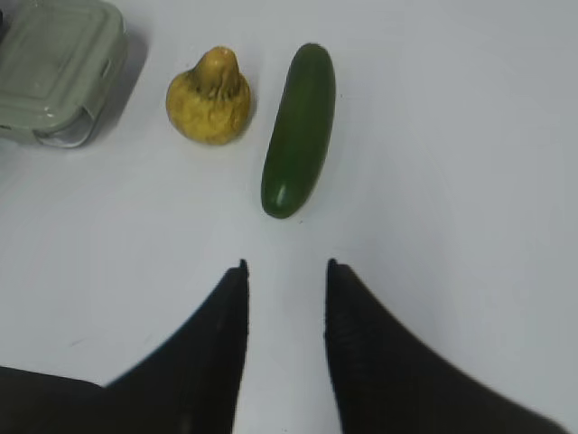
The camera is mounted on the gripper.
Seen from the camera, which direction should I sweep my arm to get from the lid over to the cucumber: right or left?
Right.
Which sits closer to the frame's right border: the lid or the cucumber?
The cucumber.
